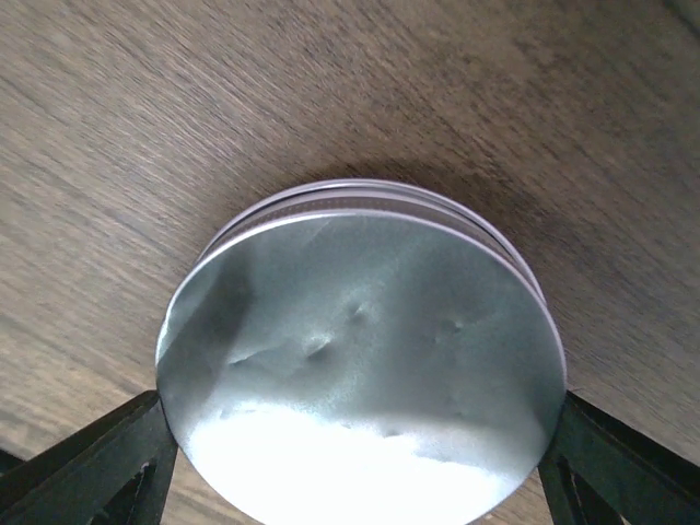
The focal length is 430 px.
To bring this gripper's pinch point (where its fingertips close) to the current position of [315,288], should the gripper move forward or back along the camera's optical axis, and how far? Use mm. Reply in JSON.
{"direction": "back", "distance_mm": 19}

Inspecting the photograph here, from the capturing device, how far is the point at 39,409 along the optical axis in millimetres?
112

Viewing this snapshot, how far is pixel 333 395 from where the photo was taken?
83 mm

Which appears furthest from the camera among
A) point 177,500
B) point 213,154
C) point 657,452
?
point 177,500

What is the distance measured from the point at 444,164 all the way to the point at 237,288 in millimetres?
47

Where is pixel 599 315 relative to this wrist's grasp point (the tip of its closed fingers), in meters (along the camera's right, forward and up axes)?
(0.057, 0.003, 0.022)

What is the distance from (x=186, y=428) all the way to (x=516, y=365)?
2.66 inches

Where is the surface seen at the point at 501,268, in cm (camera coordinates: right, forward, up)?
(2.7, 7.4, -0.1)

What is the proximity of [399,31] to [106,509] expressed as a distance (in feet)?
0.343

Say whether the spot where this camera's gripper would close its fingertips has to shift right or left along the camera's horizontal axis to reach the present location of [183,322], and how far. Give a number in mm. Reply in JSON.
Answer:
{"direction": "left", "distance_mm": 33}

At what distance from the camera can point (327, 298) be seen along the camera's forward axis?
76 millimetres

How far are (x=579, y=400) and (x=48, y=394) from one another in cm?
12.6

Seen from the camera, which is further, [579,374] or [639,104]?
[579,374]

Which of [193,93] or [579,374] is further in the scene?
[579,374]

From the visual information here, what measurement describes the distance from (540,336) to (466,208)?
28 mm

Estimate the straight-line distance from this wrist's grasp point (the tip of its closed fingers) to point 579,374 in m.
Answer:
0.057

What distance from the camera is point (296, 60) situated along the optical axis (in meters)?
0.079

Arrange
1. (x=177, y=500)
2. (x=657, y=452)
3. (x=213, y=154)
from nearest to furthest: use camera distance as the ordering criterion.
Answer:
(x=657, y=452) < (x=213, y=154) < (x=177, y=500)

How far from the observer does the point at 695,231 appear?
0.295 feet

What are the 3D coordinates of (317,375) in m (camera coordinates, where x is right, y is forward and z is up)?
(-0.006, 0.082, -0.022)

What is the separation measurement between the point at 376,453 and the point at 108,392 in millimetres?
71

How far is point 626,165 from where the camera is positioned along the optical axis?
0.280 feet

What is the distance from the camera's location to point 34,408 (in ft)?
0.366

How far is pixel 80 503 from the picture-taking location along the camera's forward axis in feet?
0.215

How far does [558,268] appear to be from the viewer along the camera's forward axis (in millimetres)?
94

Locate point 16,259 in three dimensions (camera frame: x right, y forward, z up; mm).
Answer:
(-75, 95, 1)
